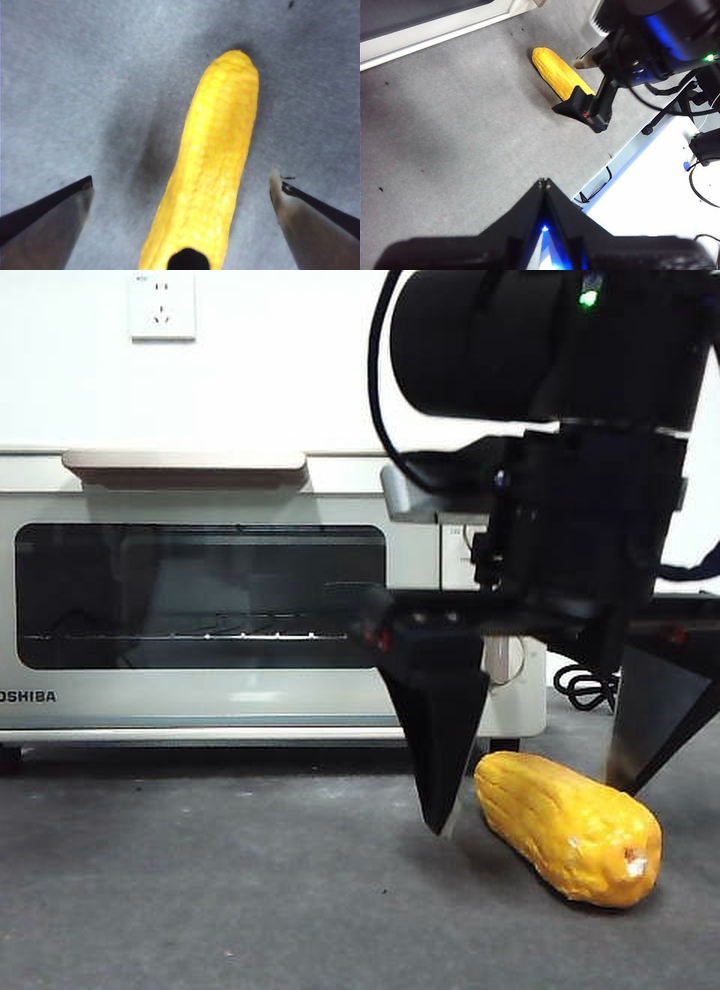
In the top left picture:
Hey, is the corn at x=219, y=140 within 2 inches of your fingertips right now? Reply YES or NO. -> YES
